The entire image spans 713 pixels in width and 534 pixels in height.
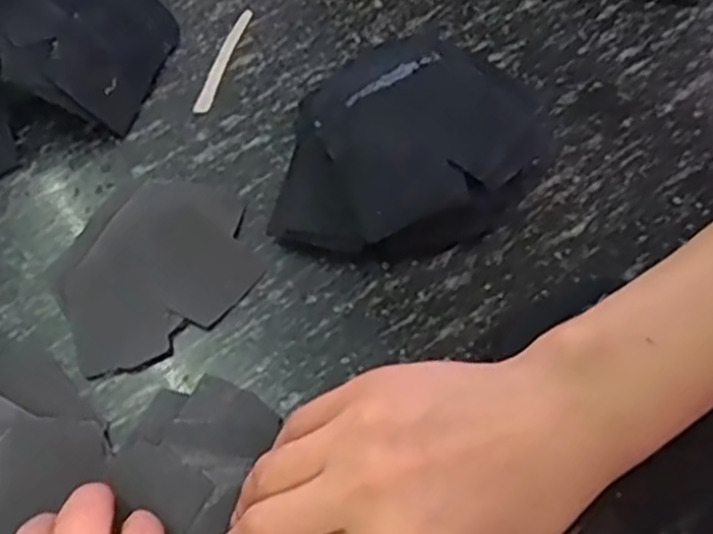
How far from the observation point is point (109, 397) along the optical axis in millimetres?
329

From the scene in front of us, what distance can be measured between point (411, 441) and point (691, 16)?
286 mm

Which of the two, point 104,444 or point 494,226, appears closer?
point 104,444

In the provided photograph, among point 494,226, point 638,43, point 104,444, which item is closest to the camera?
point 104,444

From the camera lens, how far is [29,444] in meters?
0.316

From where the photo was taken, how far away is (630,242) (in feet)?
1.177

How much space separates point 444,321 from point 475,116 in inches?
3.70

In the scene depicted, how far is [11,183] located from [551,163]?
0.863 ft

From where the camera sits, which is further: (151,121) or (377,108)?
(151,121)

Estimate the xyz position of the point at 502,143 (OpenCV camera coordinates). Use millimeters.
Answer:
(67, -57, 354)

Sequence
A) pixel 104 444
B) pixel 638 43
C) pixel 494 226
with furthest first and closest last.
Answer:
pixel 638 43 → pixel 494 226 → pixel 104 444

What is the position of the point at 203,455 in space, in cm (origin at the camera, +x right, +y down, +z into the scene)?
(-6.3, 7.8, 31.5)

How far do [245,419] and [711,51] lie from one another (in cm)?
29.7

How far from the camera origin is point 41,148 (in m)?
0.377

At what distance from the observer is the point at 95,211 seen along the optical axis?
363 millimetres

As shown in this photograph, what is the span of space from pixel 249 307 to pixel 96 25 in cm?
16.0

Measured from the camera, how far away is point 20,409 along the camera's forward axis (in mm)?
322

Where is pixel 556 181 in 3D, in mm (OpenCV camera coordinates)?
(95, -41, 371)

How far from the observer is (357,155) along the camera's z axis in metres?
0.338

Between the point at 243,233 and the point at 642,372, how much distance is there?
7.22 inches

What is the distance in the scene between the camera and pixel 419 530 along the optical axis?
0.242 meters

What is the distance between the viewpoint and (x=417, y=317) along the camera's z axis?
0.345m

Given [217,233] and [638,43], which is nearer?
[217,233]
